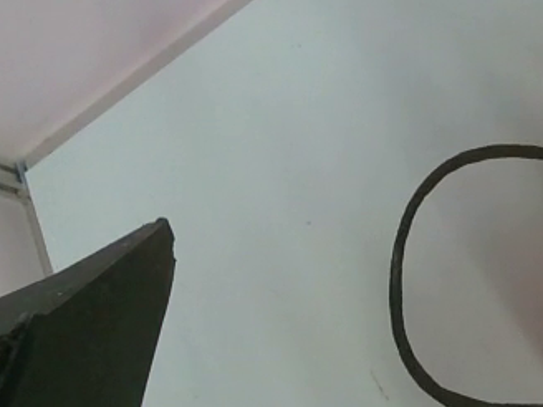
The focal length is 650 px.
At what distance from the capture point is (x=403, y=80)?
21.64 inches

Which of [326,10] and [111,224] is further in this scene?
[111,224]

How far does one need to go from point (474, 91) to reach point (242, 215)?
0.231 m

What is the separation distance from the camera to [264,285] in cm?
56.4

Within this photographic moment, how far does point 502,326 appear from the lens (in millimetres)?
461

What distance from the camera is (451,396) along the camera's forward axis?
0.467 meters

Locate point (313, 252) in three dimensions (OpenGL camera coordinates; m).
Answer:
(0.037, -0.041, -0.549)

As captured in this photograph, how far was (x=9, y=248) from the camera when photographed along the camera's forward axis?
71.0 cm

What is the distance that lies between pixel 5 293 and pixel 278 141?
0.306 meters

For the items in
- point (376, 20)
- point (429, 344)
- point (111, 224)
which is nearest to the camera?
point (429, 344)

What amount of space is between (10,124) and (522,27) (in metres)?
0.523

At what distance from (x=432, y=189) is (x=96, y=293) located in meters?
0.431

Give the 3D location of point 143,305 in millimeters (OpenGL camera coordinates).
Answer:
(-25, -20, -134)

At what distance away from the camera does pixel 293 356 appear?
1.751ft

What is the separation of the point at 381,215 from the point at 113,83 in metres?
0.345

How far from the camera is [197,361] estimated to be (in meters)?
0.575

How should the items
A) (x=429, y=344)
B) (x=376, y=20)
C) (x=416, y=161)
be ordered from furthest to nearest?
(x=376, y=20)
(x=416, y=161)
(x=429, y=344)

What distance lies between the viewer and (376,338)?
505 millimetres

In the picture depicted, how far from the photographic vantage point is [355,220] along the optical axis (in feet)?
1.765

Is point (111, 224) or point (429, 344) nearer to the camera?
point (429, 344)

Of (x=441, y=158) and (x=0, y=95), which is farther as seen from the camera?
(x=0, y=95)

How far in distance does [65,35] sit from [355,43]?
279mm

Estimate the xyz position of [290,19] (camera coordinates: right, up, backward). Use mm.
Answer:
(19, 180, -623)
